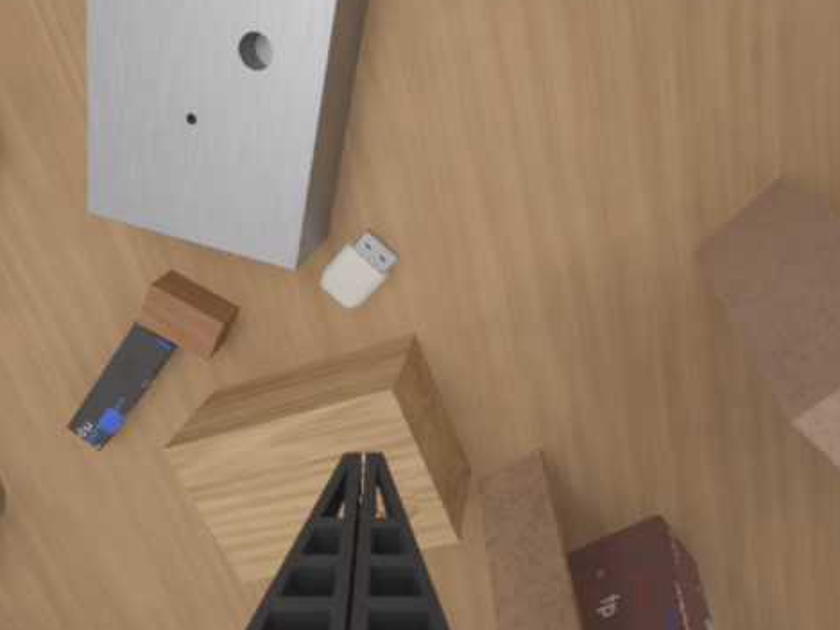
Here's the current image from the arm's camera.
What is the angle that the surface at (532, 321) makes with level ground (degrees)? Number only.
0

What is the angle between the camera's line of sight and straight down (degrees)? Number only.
25

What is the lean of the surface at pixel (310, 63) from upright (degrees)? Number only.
90

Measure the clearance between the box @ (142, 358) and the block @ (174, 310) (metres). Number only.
0.006

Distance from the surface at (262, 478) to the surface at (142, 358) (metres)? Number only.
0.107

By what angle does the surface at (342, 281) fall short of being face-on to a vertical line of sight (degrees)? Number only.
1

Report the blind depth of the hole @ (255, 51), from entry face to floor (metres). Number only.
0.019

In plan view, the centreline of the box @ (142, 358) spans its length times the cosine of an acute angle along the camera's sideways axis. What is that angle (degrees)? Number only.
51

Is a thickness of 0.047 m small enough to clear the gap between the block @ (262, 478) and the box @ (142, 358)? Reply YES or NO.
NO

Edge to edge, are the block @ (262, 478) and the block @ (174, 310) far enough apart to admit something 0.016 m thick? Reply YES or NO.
YES

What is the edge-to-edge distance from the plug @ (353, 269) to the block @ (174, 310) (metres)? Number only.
0.055

